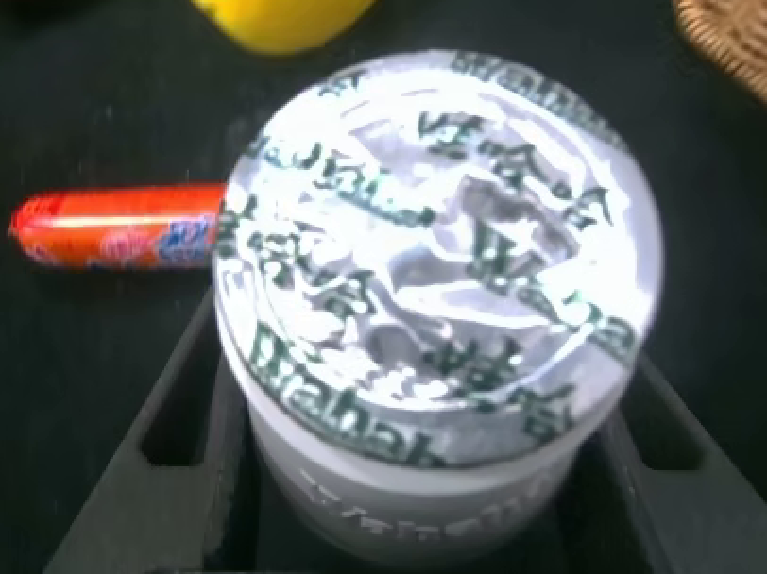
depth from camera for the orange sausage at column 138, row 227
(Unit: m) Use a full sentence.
The camera sees the orange sausage at column 138, row 227 at a depth of 0.216 metres.

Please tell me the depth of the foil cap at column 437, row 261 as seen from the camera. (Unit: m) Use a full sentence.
The foil cap at column 437, row 261 sits 0.067 metres from the camera.

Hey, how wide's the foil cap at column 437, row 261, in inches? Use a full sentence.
The physical width of the foil cap at column 437, row 261 comes out to 2.0 inches.

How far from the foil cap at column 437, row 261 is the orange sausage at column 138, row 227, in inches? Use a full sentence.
Going straight from the orange sausage at column 138, row 227 to the foil cap at column 437, row 261 covers 6.8 inches.

